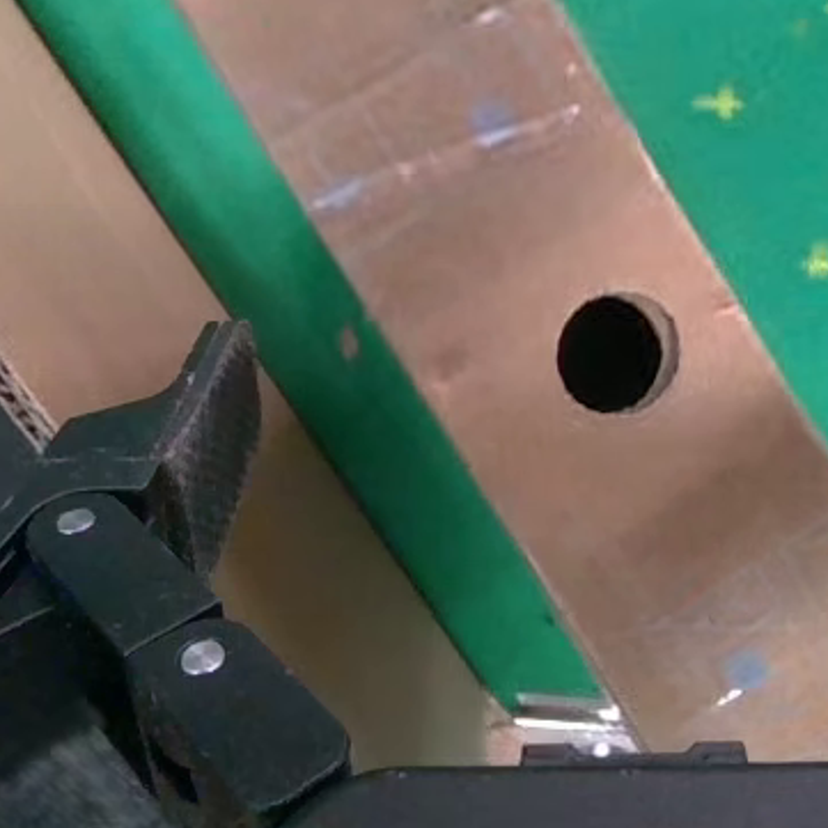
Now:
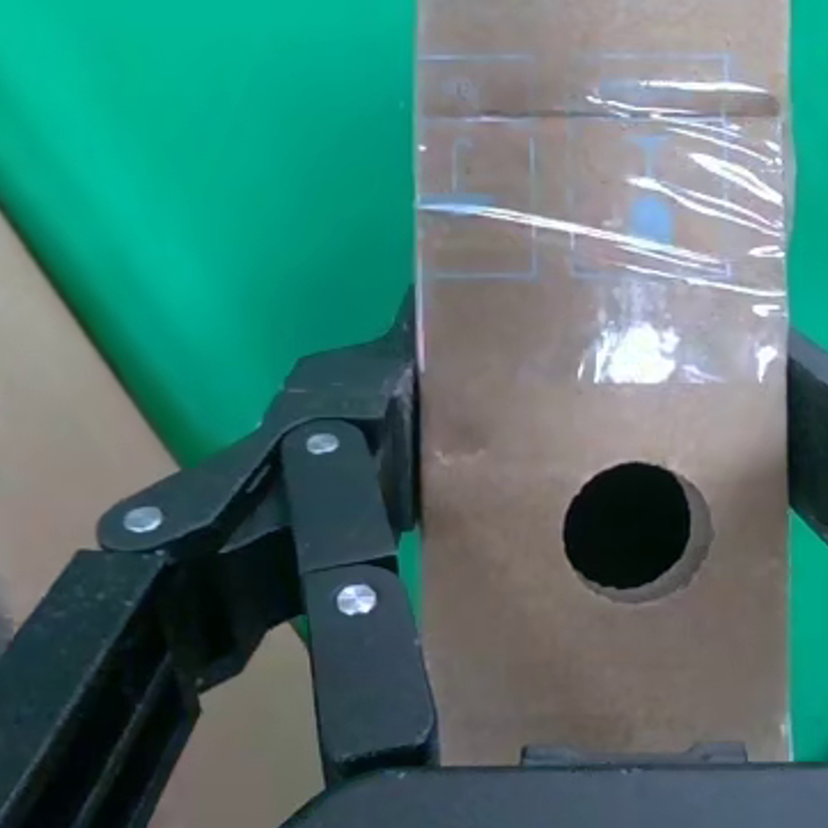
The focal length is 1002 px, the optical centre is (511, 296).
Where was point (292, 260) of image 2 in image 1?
hidden
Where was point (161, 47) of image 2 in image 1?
out of view
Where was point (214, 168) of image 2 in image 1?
out of view
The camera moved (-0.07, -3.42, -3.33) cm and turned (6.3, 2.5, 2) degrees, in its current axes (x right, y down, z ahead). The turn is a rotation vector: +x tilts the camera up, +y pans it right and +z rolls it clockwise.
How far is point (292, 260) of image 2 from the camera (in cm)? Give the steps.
Match in image 1: hidden, so can't triangulate
Depth by eye: about 40.8 cm
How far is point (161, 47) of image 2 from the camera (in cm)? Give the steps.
Match in image 1: out of view, so can't triangulate
Depth by eye: about 40.3 cm
